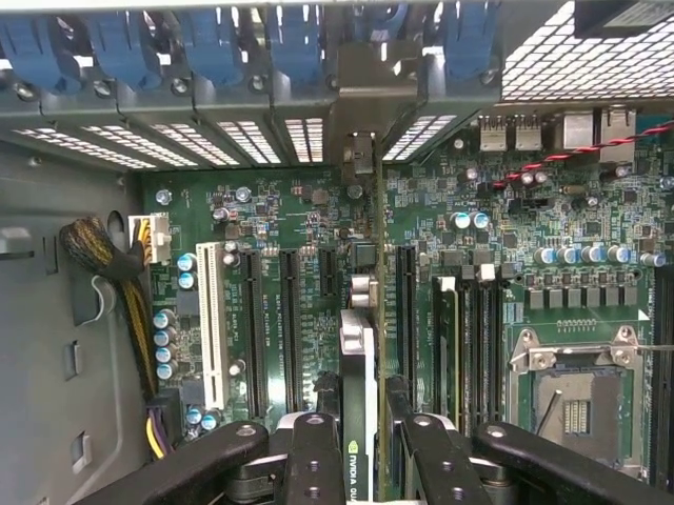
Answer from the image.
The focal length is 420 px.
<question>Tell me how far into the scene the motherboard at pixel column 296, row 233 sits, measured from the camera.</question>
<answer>22.1 centimeters or so.</answer>
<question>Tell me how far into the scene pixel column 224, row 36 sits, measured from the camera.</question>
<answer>9.5 centimeters or so.</answer>
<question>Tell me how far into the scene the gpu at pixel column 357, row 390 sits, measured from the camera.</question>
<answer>13.9 centimeters or so.</answer>
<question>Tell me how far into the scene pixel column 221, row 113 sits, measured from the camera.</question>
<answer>11.4 centimeters or so.</answer>
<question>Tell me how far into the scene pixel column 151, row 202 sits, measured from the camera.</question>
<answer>21.8 centimeters or so.</answer>
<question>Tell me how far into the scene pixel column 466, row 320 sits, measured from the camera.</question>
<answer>22.4 centimeters or so.</answer>
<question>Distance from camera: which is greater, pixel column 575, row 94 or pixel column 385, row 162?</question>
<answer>My answer is pixel column 385, row 162.</answer>
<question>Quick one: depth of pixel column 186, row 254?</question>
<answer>Roughly 21.6 centimeters.</answer>
